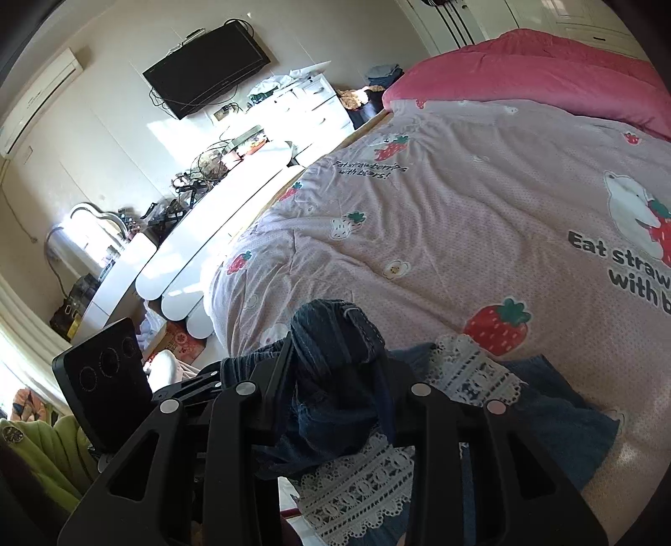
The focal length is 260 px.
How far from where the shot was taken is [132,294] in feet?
3.862

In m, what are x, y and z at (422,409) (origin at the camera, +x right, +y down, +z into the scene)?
(0.028, 0.041, 0.069)

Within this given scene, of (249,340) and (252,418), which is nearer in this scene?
(252,418)

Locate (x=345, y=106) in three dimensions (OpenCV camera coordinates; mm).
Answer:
(84, -1182, 1505)

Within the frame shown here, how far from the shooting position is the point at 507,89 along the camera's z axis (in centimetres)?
37.7

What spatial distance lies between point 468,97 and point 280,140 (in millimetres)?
1186

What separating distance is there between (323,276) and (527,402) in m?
0.305

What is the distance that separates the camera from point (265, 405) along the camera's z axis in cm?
7.5

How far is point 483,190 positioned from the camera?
0.307 m

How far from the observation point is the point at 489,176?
1.036ft

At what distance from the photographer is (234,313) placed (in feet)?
1.450

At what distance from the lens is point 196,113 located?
125.9 cm

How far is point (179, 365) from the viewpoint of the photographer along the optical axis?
0.600 metres

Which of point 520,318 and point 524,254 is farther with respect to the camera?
point 524,254

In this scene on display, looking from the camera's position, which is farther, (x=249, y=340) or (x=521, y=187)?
(x=249, y=340)

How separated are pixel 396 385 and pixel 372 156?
0.605 metres

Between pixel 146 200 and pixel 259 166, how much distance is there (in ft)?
2.583

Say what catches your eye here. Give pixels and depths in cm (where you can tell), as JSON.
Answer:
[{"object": "wall TV", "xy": [206, 67]}, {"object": "white dresser", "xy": [218, 223], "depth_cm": 129.7}]
